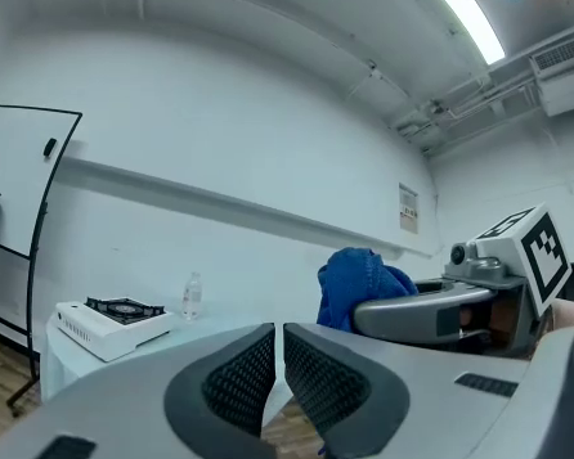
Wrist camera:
Give the depth of the spot at (295, 208) relative to the camera. In centimeters, please. Answer: 141.1 cm.
distance from camera to the stove located at (113, 324)? In centimeters, please. Answer: 38.5 cm.
Report the depth value at the spot at (243, 67). In centimeters, please. Answer: 138.4 cm.
For this image, is the spot at (149, 269) less than 220 cm away from the camera? Return a boolean. Answer: True
The spot at (191, 214) is how far from the camera? In centimeters, please. Answer: 123.5 cm.
Give me the depth of the spot at (312, 268). In centimeters, please. Answer: 158.5 cm.
